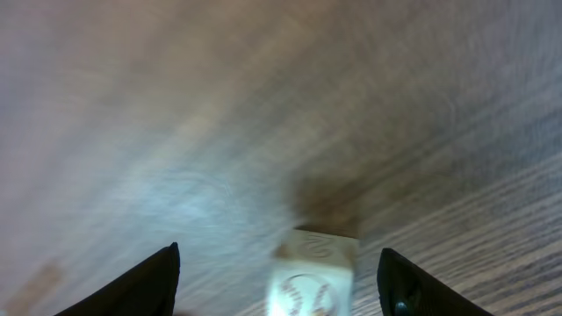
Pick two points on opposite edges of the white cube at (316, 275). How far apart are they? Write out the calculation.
True size ≈ 2.7 cm
Endpoints: (273, 271), (352, 280)
Apparent size = √((352 - 273)² + (280 - 271)²) = 80 px
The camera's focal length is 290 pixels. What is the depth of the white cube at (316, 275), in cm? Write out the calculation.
Distance = focal length × true size / apparent size = 290 × 2.7 / 80 = 9.8 cm
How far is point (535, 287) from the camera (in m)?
0.103
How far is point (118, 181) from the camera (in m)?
0.161
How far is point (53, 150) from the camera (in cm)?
17.5
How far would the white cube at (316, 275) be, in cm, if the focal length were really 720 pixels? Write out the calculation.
Distance = focal length × true size / apparent size = 720 × 2.7 / 80 = 24.3 cm
